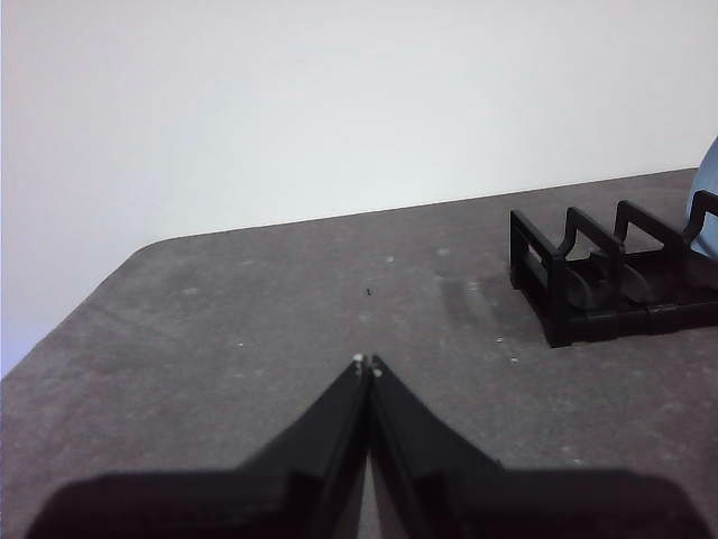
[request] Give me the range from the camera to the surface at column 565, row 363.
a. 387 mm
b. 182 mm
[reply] a. 387 mm
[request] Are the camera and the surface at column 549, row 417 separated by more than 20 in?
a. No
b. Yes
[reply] a. No
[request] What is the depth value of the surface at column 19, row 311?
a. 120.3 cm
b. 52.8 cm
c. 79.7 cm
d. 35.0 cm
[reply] c. 79.7 cm
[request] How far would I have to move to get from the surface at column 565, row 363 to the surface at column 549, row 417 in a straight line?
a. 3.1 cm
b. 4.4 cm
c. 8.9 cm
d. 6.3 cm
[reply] d. 6.3 cm
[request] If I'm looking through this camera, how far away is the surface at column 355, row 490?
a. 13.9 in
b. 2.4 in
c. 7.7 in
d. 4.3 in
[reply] d. 4.3 in
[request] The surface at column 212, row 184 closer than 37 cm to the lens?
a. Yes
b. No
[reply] b. No
